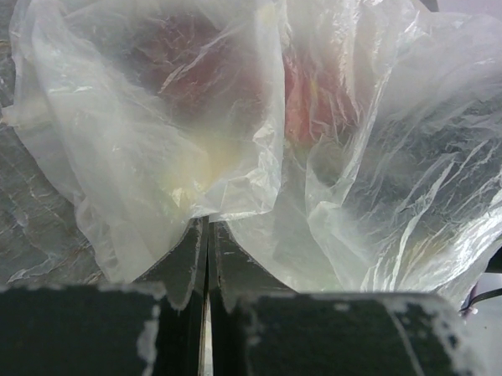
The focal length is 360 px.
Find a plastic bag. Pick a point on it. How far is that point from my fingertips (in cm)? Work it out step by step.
Where the fingertips would meet: at (208, 221), depth ≈ 14.9 cm
Plastic bag: at (144, 115), depth ≈ 18.9 cm
Ahead = object depth - fingertip depth = 18.9 - 14.9 = 4.0 cm
Right of the fingertips ≈ -3.4 cm
Down from the fingertips ≈ -5.0 cm
Total distance = √(ahead² + right² + down²) = √(4.0² + (-3.4)² + (-5.0)²) = 7.2 cm
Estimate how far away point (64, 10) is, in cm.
17.3
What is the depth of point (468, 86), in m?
0.222
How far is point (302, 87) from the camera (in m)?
0.224
